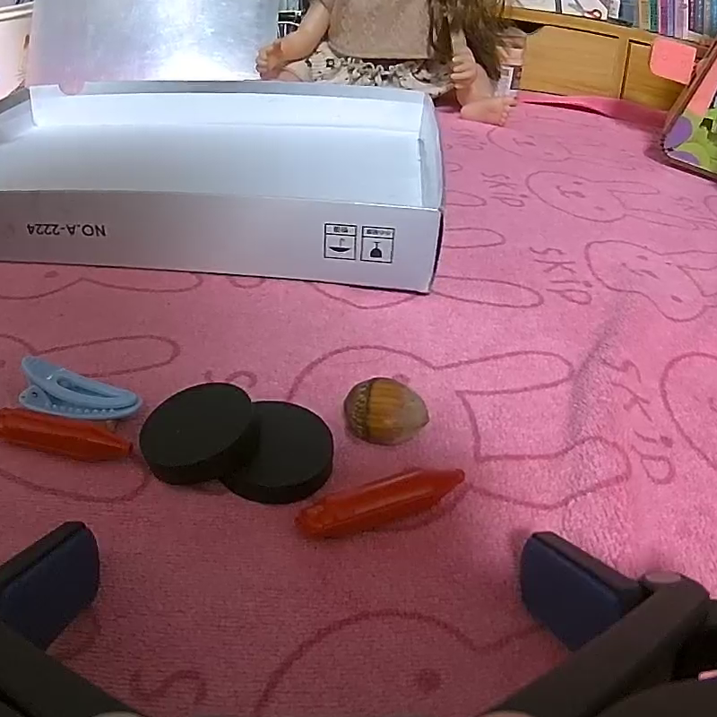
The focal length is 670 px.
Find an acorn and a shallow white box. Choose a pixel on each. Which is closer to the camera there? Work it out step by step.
Acorn: pixel (384, 410), depth ≈ 18.5 cm
Shallow white box: pixel (71, 196), depth ≈ 25.0 cm
Compare the depths: 18.5 < 25.0
Answer: acorn
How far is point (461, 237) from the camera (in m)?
0.309
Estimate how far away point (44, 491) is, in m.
0.171
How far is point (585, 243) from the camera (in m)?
0.313
